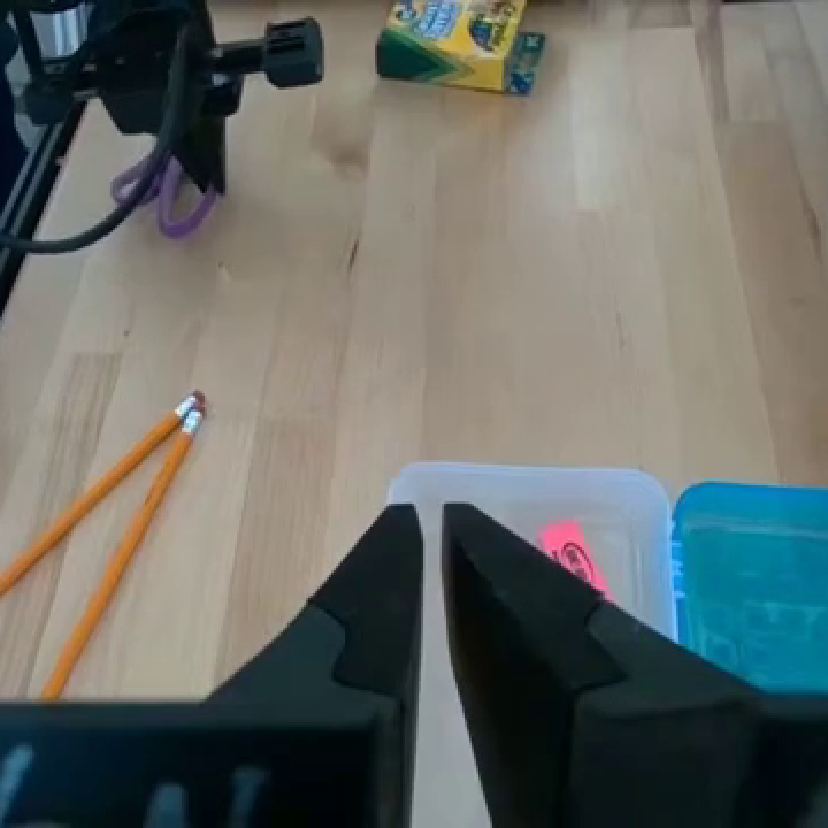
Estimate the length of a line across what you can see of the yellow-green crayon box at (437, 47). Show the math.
Real size ≈ 12.9 cm
Edges: (376, 47), (543, 47)
Size in pixels = 543 - 376 = 167 px
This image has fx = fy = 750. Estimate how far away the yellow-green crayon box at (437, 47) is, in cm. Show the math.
Depth = focal length · real size / size in pixels = 750 · 12.9 / 167 = 57.9 cm
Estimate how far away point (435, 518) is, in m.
0.390
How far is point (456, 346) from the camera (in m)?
0.444
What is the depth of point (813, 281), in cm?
44.2
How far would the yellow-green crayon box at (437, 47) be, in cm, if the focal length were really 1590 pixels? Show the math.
Depth = focal length · real size / size in pixels = 1590 · 12.9 / 167 = 122.8 cm
